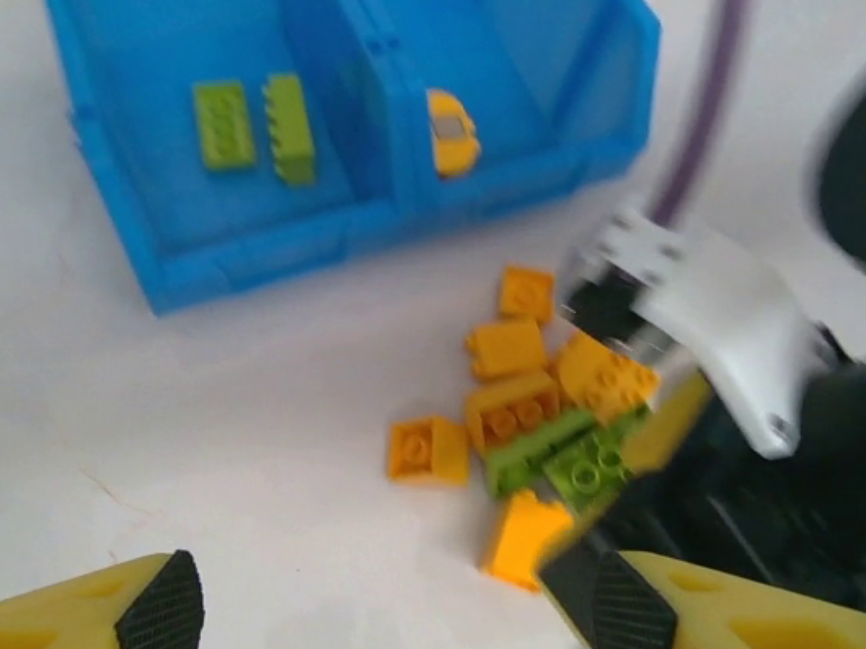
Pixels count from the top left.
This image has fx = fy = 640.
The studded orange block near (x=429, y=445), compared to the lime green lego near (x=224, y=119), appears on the right side in the image.
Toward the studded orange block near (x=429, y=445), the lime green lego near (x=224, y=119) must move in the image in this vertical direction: down.
